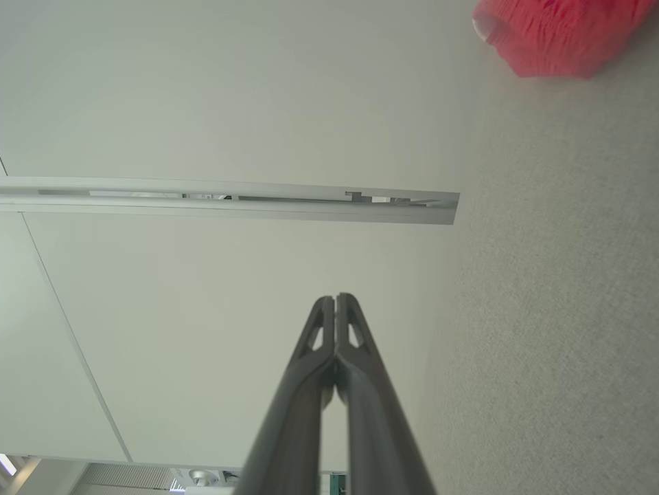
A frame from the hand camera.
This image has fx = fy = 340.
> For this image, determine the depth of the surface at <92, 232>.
78.3 centimetres
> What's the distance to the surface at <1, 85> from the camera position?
67.3 centimetres
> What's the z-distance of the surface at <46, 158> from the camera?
72.4 centimetres
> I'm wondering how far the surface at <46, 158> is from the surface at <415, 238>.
81.9 centimetres
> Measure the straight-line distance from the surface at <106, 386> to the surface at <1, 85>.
77.6 centimetres
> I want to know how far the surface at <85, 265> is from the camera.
81.1 centimetres
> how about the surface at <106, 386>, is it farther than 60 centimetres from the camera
yep
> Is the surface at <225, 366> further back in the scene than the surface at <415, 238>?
yep
